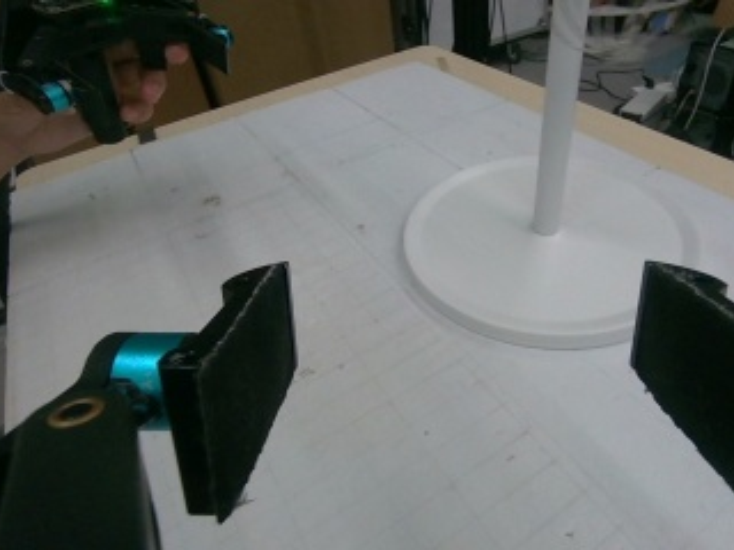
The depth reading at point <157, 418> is 0.073 m.
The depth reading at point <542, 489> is 0.220 m.
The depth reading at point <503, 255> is 0.330 m.
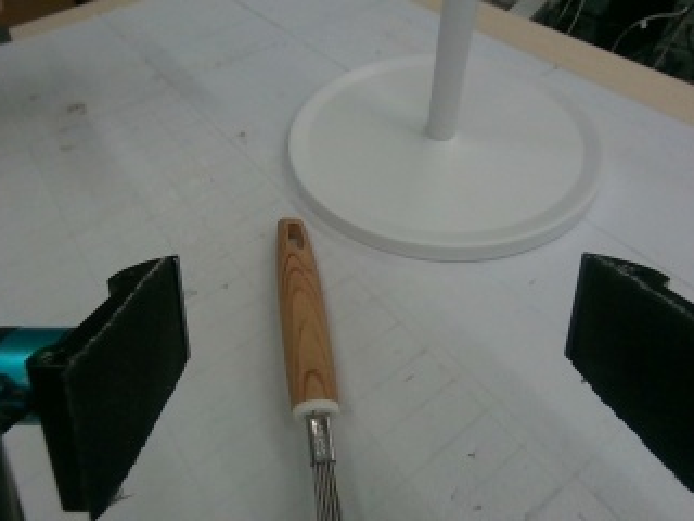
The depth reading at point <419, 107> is 0.338 m.
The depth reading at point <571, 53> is 0.399 m.
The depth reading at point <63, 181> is 0.323 m.
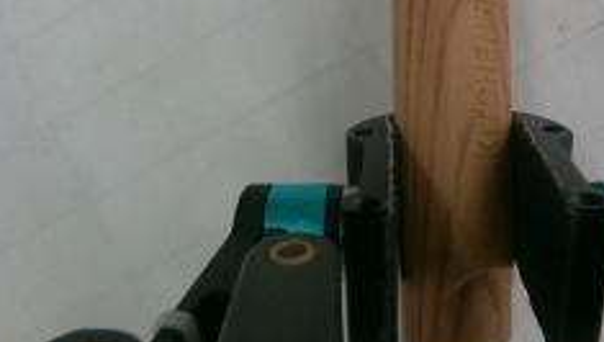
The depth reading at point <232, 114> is 0.121 m.
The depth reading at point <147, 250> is 0.125 m.
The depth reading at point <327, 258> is 0.068 m.
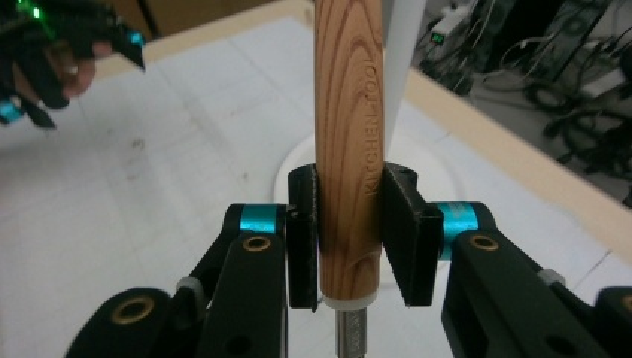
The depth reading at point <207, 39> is 0.594 m.
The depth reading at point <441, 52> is 1.527 m.
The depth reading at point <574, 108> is 1.355 m.
